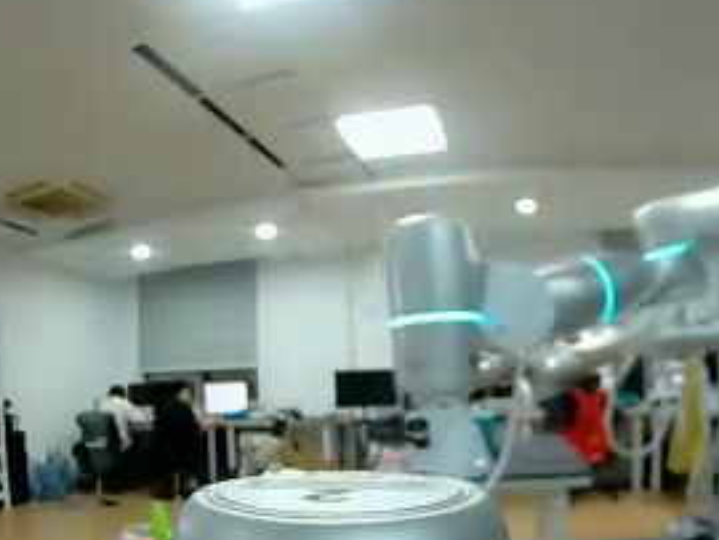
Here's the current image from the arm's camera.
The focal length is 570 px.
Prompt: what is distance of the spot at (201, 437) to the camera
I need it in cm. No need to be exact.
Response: Around 528 cm.

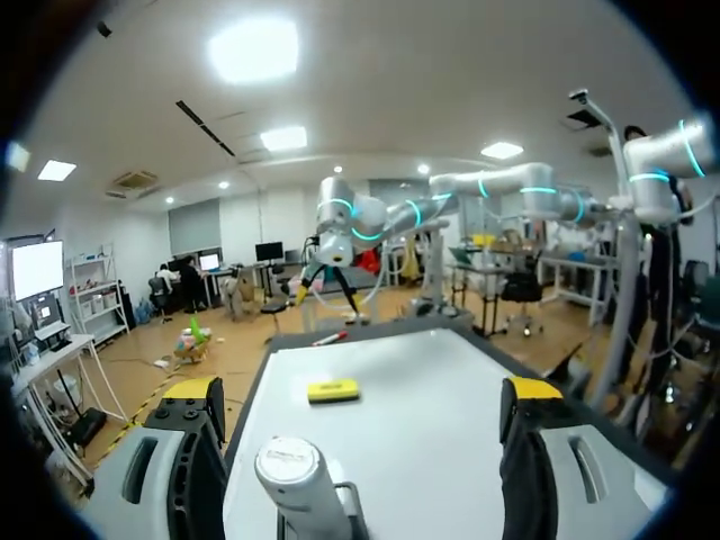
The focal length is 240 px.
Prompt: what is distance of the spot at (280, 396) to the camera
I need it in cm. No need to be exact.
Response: Around 47 cm.

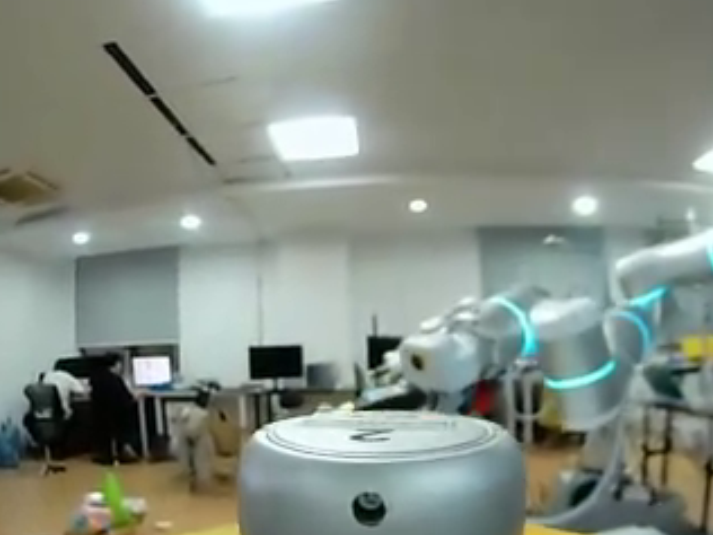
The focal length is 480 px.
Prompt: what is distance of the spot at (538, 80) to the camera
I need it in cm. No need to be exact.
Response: Around 262 cm.

